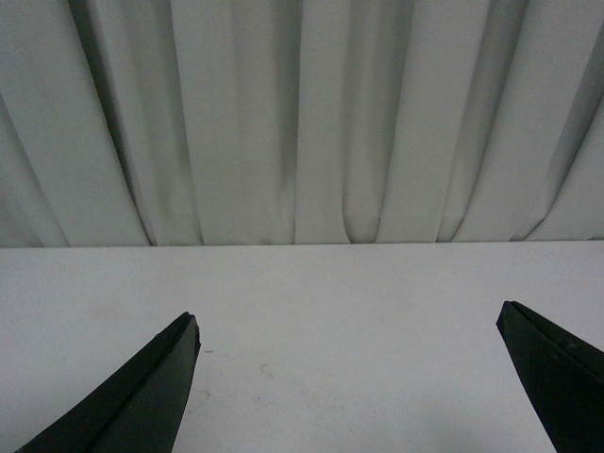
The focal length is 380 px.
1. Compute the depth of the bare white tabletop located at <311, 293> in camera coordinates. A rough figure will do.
50 cm
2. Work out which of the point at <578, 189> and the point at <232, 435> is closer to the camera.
The point at <232, 435>
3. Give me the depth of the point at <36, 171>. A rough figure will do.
51 cm
